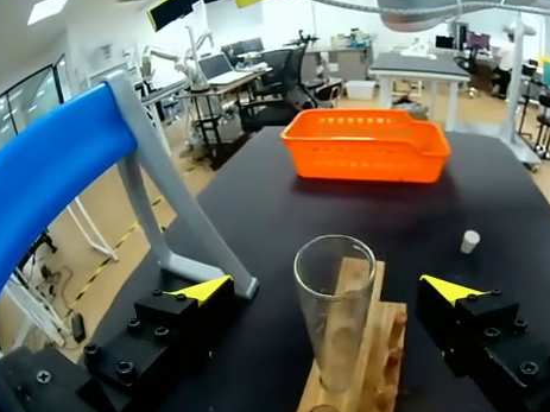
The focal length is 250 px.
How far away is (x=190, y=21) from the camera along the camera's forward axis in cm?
465.4

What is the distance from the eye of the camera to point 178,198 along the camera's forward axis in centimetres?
22.4

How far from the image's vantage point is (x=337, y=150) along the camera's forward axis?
15.67 inches

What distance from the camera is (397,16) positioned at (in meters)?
0.24

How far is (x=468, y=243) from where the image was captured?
0.24 m

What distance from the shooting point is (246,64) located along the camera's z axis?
87.06 inches

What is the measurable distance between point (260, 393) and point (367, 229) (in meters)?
0.26

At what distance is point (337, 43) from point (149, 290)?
4.07 meters

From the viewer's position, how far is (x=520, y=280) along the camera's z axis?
0.630ft

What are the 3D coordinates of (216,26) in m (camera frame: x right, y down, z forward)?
(-1.643, -4.225, 4.876)

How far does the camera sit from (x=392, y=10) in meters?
0.23

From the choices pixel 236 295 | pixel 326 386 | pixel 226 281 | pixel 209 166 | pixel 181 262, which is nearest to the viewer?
pixel 226 281

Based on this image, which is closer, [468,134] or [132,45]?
[468,134]

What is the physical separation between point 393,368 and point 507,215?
31.4 centimetres

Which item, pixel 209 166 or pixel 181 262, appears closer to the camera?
pixel 181 262

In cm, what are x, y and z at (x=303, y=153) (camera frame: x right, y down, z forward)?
(4.9, -9.1, 43.0)

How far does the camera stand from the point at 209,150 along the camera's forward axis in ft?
7.38

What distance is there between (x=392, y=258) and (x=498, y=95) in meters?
4.80

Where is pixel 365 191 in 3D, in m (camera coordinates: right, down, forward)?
(0.151, -0.023, 0.404)

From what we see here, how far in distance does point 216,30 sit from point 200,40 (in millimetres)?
3076

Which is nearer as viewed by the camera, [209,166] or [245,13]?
[209,166]

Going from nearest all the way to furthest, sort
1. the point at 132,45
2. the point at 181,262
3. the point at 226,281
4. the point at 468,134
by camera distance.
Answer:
the point at 226,281, the point at 181,262, the point at 468,134, the point at 132,45

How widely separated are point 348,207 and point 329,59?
393.0 cm
